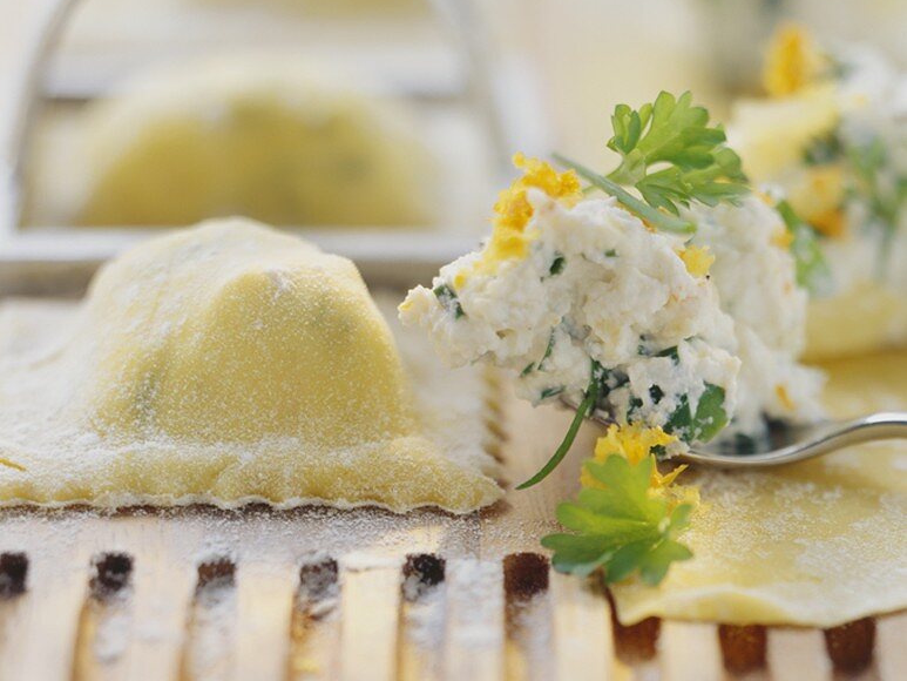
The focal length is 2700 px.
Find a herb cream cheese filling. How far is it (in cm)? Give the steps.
Pixel: (630, 310)
Endpoints: (413, 290), (800, 345)
Span in pixels = sqrt((800 - 413)^2 + (345 - 290)^2) = 391 px
Physical span ≈ 4.2 cm
Distance from the camera = focal length * physical span / span in pixels = 2700 * 4.2 / 391 = 29.0 cm
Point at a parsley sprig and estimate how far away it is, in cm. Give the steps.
Pixel: (667, 163)
Endpoints: (556, 157), (744, 176)
Span in pixels = sqrt((744 - 556)^2 + (176 - 157)^2) = 189 px
Physical span ≈ 2.1 cm
Distance from the camera = focal length * physical span / span in pixels = 2700 * 2.1 / 189 = 30.0 cm
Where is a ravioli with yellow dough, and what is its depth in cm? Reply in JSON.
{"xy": [215, 390], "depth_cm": 29.9}
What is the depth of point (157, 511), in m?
0.296
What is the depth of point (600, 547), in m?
0.286
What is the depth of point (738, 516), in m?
0.297
